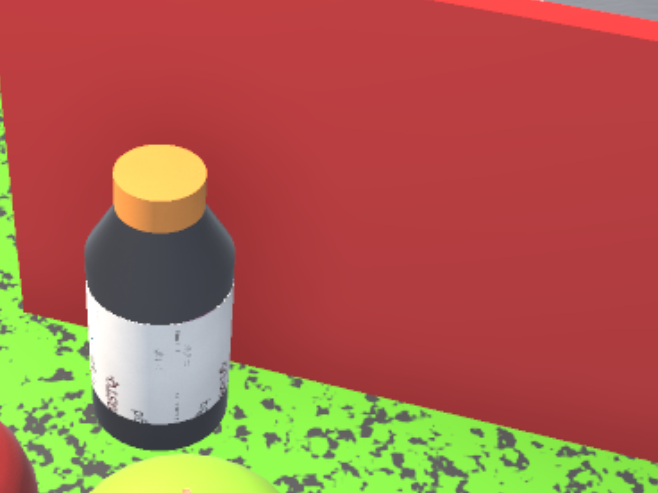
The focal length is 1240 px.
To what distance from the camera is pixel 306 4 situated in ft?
1.245

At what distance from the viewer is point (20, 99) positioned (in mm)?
427

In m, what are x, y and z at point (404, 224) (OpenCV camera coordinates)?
(0.025, -0.007, 0.423)

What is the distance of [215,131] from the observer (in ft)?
1.368

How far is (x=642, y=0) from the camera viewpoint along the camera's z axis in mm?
612

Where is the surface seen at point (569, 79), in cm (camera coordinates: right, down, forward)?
(7.1, -4.9, 37.6)

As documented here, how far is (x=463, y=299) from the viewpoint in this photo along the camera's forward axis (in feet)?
1.437

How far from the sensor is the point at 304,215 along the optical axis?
0.431m

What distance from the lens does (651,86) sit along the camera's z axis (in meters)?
0.371

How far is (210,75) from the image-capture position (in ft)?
1.324

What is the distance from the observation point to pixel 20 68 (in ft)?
1.375
